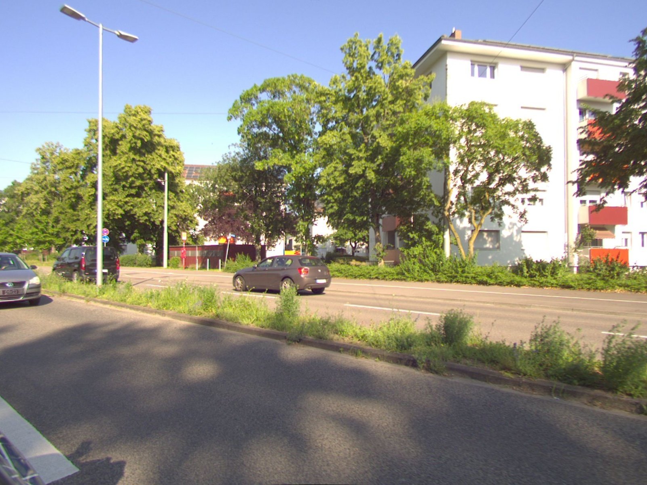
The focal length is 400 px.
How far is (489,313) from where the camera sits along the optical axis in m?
9.95

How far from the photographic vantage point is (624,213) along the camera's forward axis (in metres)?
26.2

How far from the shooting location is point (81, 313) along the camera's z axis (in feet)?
32.3

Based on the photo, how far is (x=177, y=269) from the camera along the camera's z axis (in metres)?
36.5

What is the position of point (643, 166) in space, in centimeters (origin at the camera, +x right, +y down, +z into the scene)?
(1193, -276, 1523)

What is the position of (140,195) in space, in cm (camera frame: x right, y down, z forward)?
(-1958, -489, 4278)

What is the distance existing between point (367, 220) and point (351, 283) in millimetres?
7978

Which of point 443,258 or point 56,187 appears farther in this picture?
point 56,187

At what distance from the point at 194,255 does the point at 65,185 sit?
77.7ft

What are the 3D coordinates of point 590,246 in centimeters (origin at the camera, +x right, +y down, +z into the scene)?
(1770, 27, 2702)

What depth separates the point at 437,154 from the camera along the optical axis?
17514mm

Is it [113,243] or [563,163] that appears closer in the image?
[563,163]

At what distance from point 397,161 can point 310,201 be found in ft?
21.4

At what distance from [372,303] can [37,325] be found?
8.35 m

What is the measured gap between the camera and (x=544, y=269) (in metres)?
15.9

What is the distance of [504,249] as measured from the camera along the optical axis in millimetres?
25966

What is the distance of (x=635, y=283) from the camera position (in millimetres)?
14104

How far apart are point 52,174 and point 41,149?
5.29 meters

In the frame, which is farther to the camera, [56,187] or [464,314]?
[56,187]

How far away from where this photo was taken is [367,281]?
20.8m

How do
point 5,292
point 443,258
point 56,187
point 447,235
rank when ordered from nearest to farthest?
1. point 5,292
2. point 443,258
3. point 447,235
4. point 56,187

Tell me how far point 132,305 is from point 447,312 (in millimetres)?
8002

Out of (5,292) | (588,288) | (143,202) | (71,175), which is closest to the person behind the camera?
(5,292)
